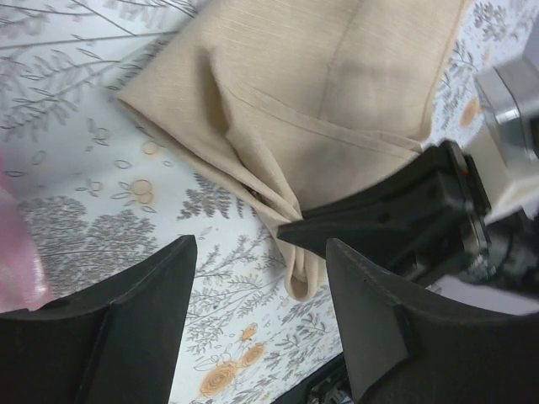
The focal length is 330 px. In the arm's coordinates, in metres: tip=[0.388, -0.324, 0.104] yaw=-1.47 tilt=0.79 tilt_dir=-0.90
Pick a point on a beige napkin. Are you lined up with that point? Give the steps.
Beige napkin: at (295, 101)
Where the gripper would land if it went straight down: (175, 186)
Offset right in the picture ≈ 0.096 m
Offset up in the picture ≈ 0.042 m
Picture right, in the arm's axes = (cos(yaw), sin(yaw)) = (cos(-1.47), sin(-1.47)) = (0.101, -0.995)
Picture up, in the arm's axes = (-sin(yaw), cos(yaw)) = (0.995, 0.101)
Move = offset right × picture right + offset up × picture up = 0.096 × (0.101, -0.995) + 0.042 × (0.995, 0.101) = (0.051, -0.091) m
New position = tip + move = (0.388, -0.324) + (0.051, -0.091) = (0.439, -0.415) m
Length of the move = √(0.051² + (-0.091)²) = 0.104 m
Lined up (within 0.02 m)? 0.104 ≥ 0.02, so no
